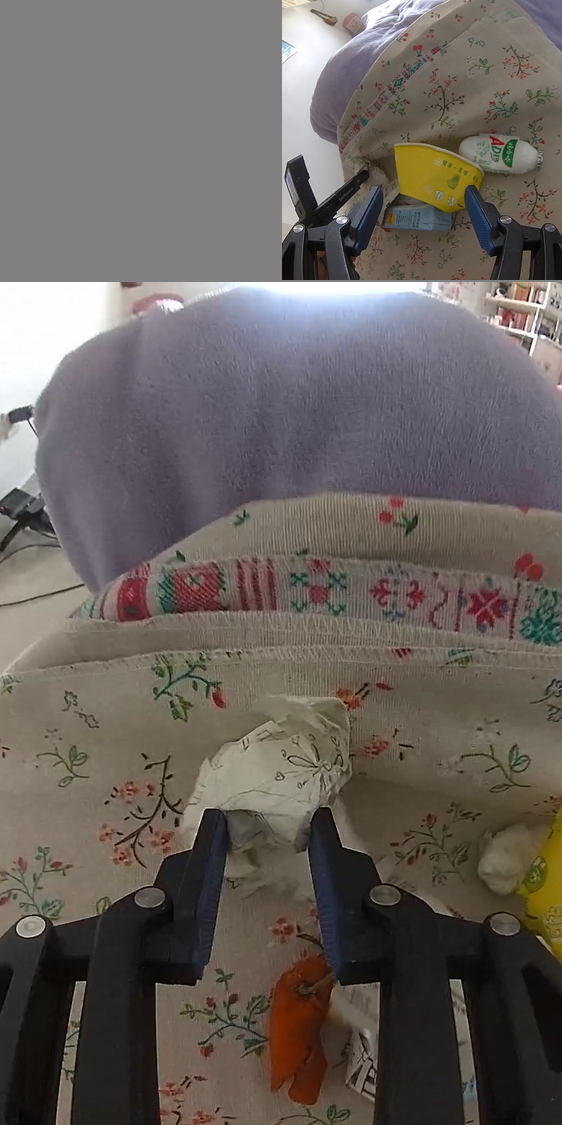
For the log: distance between the flattened yellow paper cup at pixel (435, 172) and the pale-blue carton at pixel (418, 220)? A rough figure will do. Tell me briefly. -> My estimate is 7 centimetres.
Find the real distance, not the image one, between the white bottle at pixel (497, 153) and the spot at (400, 163). A rough figure will do. Tell me briefly. -> About 13 centimetres apart.
Need depth of the flattened yellow paper cup at pixel (435, 172) from the camera. A rough figure will do. Tell me briefly. -> I'd estimate 18 centimetres.
